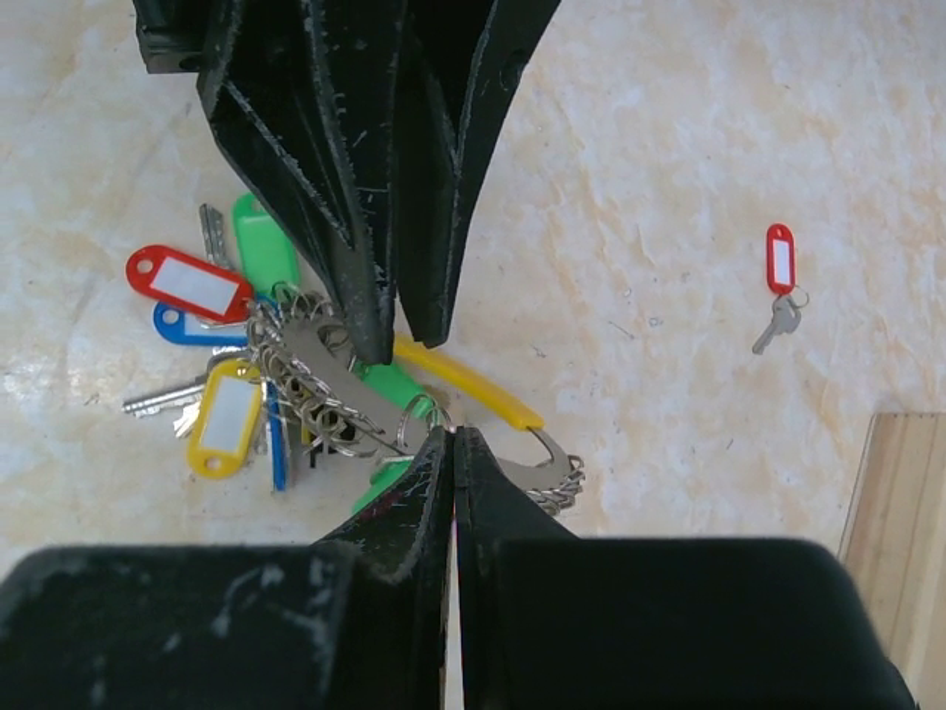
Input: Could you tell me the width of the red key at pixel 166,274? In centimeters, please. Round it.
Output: 2 cm
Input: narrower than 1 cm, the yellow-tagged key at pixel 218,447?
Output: Nope
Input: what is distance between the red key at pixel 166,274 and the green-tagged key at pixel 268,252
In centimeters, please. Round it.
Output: 4 cm
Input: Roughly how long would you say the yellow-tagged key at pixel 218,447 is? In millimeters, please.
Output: 48 mm
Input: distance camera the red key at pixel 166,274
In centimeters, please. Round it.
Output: 23 cm
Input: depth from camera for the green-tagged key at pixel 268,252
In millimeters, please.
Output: 244 mm
